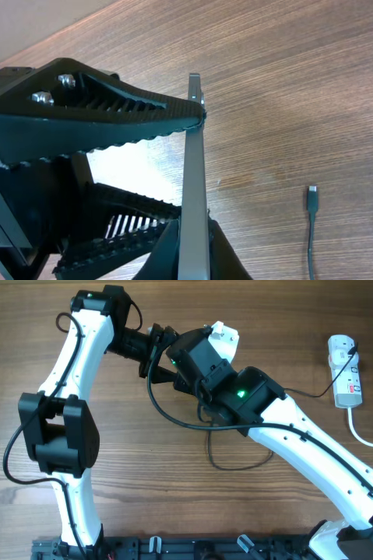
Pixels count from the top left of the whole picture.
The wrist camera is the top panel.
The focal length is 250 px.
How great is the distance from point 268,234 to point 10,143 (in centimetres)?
29.8

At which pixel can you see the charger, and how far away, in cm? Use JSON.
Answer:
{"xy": [311, 198], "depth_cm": 29.3}

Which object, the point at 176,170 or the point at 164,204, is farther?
the point at 176,170

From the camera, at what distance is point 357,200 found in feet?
0.91

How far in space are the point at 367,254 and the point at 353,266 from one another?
0.77 inches

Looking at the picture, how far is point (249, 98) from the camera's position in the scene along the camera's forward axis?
1.151 ft

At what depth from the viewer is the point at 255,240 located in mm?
313

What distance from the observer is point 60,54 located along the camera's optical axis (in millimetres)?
526

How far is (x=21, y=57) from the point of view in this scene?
575 mm

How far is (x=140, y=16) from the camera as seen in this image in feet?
1.51

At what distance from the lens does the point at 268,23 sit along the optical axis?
1.186ft

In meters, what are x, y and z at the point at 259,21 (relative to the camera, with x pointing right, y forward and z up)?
(0.109, 0.367, 0.176)

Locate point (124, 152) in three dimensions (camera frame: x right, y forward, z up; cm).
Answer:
(-10.0, 41.6, -2.0)

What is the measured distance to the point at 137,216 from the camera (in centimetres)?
16.2

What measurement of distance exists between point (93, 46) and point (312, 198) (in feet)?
1.51

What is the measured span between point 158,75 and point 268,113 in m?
0.19

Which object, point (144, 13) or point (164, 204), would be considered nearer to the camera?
point (164, 204)

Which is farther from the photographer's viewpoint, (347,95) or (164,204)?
(347,95)
